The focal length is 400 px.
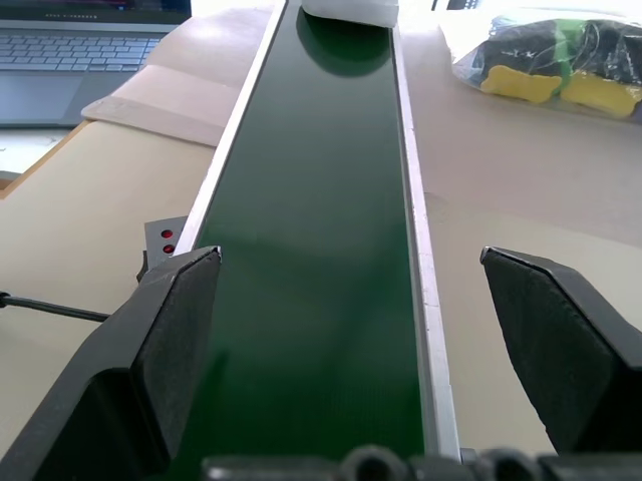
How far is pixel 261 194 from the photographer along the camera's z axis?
0.535ft

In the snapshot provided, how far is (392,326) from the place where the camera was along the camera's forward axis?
132 mm

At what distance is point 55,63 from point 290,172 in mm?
596

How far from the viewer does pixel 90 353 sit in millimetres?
61

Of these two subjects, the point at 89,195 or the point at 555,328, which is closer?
the point at 555,328

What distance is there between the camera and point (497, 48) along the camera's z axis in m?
0.371

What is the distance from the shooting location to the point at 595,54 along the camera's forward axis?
35.8cm

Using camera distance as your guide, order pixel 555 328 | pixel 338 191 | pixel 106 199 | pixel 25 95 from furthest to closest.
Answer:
pixel 25 95 → pixel 106 199 → pixel 338 191 → pixel 555 328

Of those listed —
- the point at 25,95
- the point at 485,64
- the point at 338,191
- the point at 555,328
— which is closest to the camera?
the point at 555,328

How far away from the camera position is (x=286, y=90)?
22.0 cm

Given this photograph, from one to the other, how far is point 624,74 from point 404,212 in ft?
1.127

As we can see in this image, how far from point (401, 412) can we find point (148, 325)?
0.080 meters

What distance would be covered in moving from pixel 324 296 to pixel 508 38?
36.0 centimetres

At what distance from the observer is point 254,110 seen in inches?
8.07

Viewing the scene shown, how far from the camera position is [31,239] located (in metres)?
0.234

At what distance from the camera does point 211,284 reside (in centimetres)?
9.6

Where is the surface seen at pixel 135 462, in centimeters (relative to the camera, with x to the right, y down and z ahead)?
(-3.0, 3.6, 6.5)

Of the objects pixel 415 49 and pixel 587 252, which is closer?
pixel 587 252

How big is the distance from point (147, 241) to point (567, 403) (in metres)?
0.178

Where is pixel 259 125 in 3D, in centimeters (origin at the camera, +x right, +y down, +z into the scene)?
(-3.0, -5.8, 19.6)

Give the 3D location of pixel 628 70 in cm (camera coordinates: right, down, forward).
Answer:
(28.4, -15.9, 35.8)

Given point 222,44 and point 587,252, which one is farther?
point 222,44

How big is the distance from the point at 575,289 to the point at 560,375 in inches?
0.64
